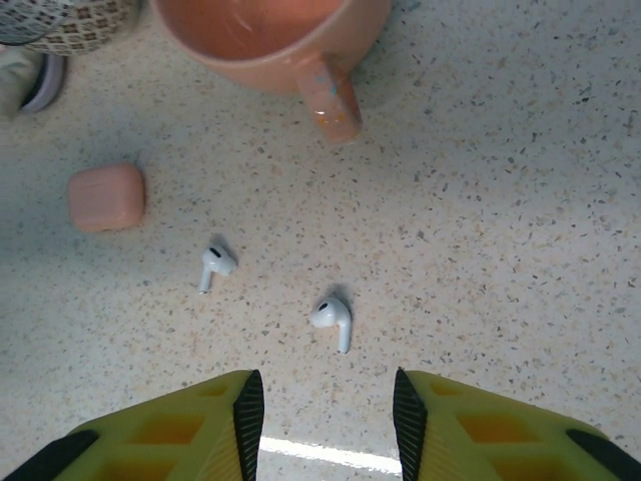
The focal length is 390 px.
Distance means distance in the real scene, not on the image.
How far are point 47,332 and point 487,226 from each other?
32.5 cm

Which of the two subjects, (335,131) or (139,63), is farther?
(139,63)

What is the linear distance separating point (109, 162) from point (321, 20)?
0.596ft

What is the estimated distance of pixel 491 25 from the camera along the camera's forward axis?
0.674 feet

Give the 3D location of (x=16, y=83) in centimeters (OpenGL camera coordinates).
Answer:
(-22.7, 11.9, -28.8)

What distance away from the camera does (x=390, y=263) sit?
219 mm

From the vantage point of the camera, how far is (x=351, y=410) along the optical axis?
8.76 inches

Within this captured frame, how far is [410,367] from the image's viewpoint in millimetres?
213

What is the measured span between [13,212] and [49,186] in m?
0.045

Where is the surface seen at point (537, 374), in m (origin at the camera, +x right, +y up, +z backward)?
(0.107, -0.064, -0.193)

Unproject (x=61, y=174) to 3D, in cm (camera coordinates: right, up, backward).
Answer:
(-20.4, 5.5, -30.4)

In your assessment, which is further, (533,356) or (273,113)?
(273,113)

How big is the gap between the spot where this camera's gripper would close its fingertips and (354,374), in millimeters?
137

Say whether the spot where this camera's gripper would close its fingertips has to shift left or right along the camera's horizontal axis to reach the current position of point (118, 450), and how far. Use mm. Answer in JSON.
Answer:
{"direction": "left", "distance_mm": 31}

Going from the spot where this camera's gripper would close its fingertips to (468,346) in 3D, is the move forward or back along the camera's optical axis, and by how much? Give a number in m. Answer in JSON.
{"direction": "forward", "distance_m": 0.111}

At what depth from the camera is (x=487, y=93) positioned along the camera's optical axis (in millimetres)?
205

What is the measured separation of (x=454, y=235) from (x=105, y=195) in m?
0.224

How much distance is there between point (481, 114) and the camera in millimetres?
206

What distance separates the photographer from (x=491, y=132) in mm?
204

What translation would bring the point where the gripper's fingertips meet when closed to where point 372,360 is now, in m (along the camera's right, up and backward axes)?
(0.027, -0.030, -0.127)

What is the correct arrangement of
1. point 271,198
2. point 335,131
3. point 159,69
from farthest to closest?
point 159,69, point 271,198, point 335,131

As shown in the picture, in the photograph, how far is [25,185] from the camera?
317 mm

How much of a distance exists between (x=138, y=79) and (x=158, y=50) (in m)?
0.025

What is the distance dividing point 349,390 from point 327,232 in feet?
0.299

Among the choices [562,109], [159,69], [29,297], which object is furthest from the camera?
[29,297]

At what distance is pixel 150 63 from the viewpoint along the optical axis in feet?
0.914

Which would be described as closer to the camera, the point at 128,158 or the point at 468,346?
the point at 468,346
